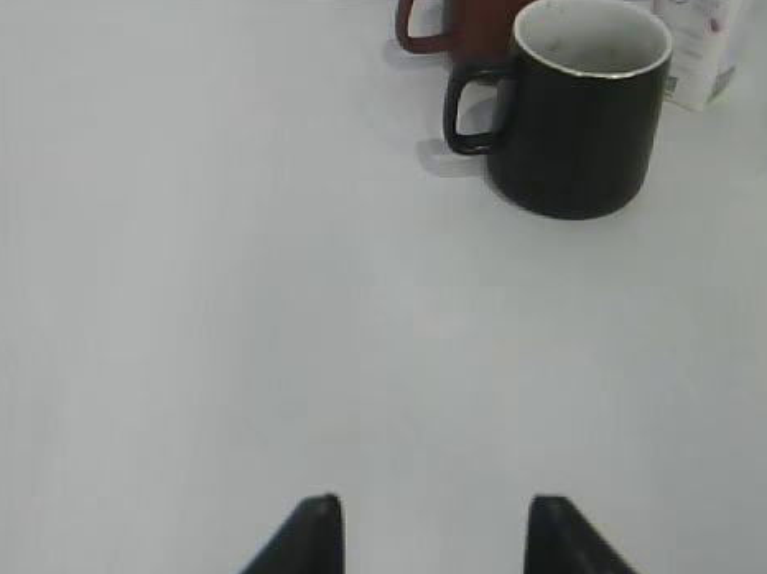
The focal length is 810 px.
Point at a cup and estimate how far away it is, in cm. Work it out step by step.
Position in the image: (568, 143)
Opposite edges: (449, 78), (657, 124)
Size in the image = √((657 − 449)² + (124 − 78)²) = 213 px
Physical size ≈ 10.9 cm
Depth = focal length × physical size ÷ size in the image = 810 × 10.9 ÷ 213 = 41.5 cm
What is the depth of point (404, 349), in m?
0.373
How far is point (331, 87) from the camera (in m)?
0.519
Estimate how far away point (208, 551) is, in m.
0.303
